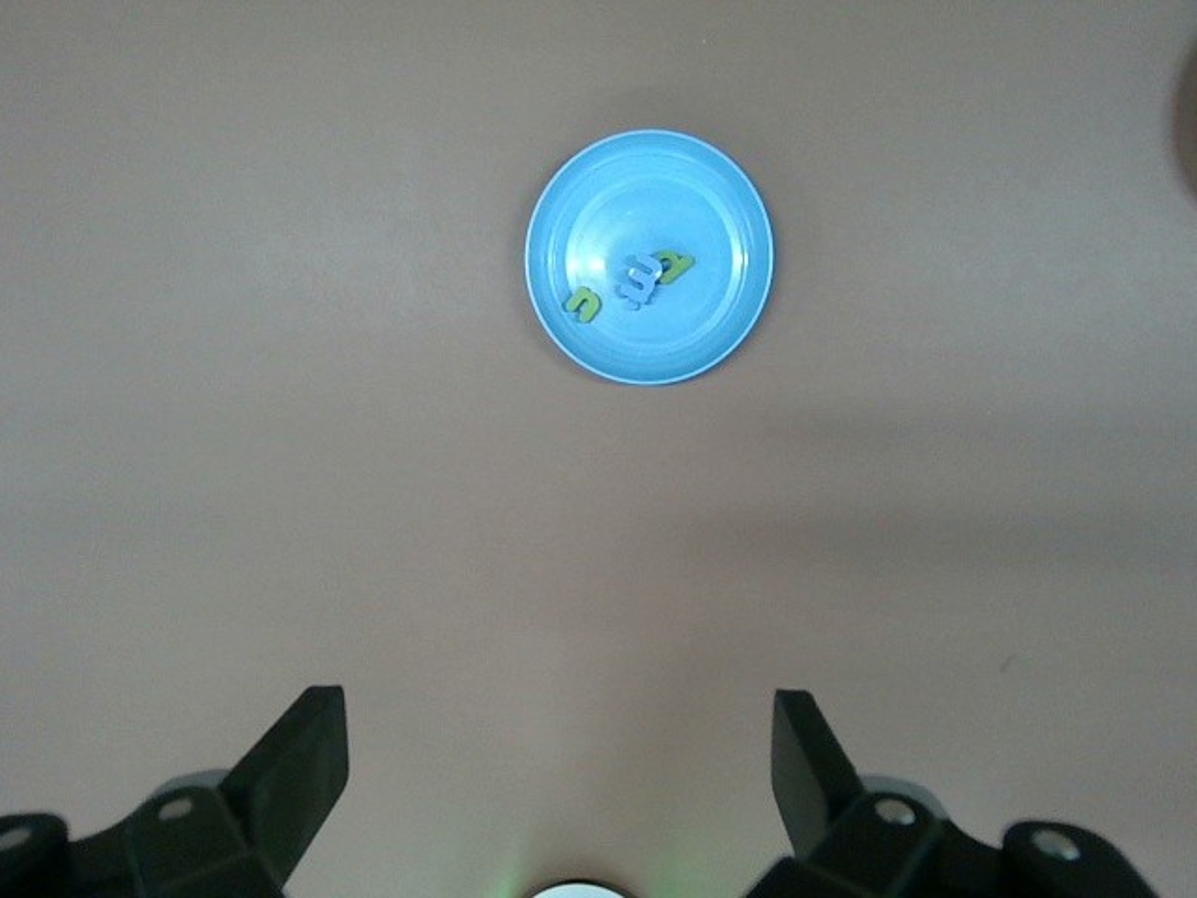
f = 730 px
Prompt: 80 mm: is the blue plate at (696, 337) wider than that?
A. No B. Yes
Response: B

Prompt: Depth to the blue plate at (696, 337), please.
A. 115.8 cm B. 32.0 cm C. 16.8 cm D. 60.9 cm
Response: D

